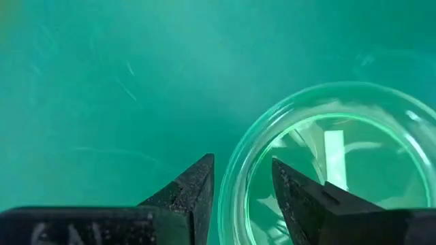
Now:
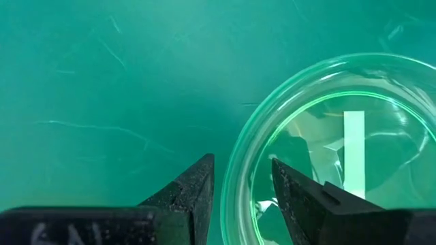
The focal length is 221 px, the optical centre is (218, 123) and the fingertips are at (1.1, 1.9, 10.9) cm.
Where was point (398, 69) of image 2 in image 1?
[371, 95]
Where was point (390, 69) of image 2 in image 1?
[364, 95]
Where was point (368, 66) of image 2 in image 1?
[345, 93]
